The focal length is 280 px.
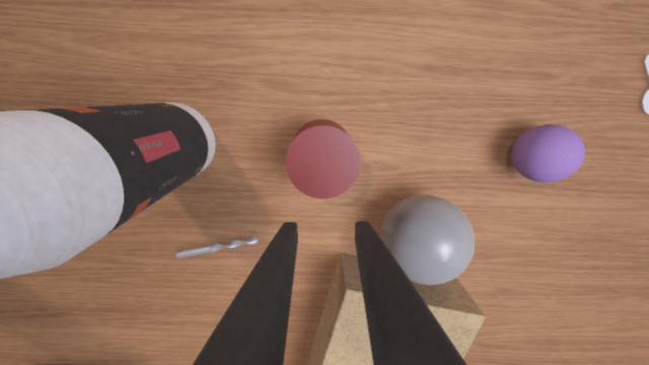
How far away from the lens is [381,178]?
0.231 metres

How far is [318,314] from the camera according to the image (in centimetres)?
27.2

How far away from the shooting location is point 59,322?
0.267 m

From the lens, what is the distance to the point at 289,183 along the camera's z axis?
0.230m

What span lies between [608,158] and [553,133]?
0.298 ft

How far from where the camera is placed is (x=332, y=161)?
176mm

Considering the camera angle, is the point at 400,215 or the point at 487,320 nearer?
the point at 400,215

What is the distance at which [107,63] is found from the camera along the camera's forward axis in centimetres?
20.0

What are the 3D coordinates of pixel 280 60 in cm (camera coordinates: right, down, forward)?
(-3.2, -8.9, 20.2)

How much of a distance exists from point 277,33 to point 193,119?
3.33 inches

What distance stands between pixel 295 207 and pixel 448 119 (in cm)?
14.3

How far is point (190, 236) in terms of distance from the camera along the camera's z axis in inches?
9.57

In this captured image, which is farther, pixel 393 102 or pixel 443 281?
pixel 393 102

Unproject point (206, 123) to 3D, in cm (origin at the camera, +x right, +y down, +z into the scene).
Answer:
(-9.0, -4.5, 21.1)

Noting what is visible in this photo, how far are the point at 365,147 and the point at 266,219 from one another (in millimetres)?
104

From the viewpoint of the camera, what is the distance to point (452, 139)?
223 millimetres

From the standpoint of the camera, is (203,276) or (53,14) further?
(203,276)
